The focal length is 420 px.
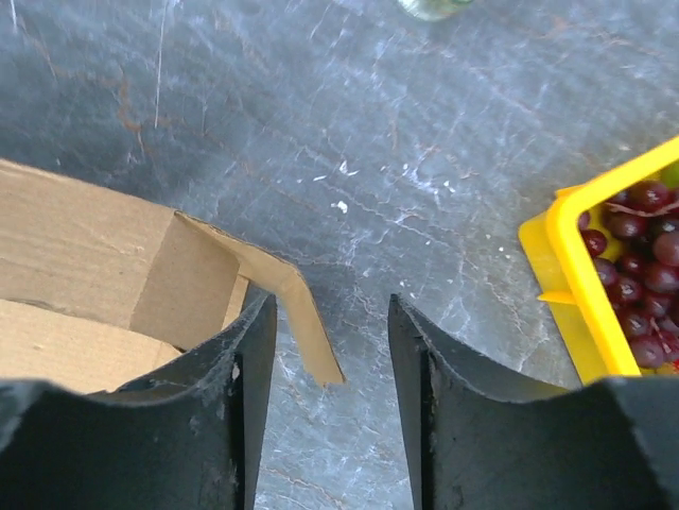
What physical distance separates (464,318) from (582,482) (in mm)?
253

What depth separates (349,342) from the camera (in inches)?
10.53

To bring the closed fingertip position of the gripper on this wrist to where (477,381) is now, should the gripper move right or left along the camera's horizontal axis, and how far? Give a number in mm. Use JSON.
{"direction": "right", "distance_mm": 28}

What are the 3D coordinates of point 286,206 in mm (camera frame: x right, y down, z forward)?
(-32, -31, 261)

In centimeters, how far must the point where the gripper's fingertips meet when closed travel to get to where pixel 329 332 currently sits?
12.0

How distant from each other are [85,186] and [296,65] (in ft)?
0.521

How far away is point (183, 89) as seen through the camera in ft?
0.817

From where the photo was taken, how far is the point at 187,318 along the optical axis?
0.539 feet

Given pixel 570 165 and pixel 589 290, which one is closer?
pixel 589 290

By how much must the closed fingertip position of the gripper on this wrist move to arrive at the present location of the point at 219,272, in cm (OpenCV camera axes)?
(-4.9, -1.1, 3.0)

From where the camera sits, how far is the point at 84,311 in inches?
5.63

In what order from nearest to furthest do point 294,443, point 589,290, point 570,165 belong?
point 589,290 < point 294,443 < point 570,165

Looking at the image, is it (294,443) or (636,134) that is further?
(636,134)

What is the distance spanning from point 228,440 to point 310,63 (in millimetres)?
243

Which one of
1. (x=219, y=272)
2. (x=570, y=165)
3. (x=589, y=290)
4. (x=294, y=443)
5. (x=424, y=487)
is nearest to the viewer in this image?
(x=424, y=487)

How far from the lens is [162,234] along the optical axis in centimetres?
15.9

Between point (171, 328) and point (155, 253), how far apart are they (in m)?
0.029

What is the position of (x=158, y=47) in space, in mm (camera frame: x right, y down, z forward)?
(-107, -125, 247)

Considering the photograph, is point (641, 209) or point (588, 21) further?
point (588, 21)

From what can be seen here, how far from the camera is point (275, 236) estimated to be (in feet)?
0.848

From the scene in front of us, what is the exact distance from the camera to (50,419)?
0.121 ft

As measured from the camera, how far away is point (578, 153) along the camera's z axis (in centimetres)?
30.5

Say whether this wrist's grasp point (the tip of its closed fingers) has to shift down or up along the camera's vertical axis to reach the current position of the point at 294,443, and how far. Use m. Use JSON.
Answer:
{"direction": "down", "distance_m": 0.100}

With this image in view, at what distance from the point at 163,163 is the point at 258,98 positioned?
7.0 cm

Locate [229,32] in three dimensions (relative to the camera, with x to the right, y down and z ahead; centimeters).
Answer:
(-6.7, -13.8, 25.5)

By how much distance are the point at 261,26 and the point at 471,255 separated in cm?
20.3

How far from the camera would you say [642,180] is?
0.862 ft
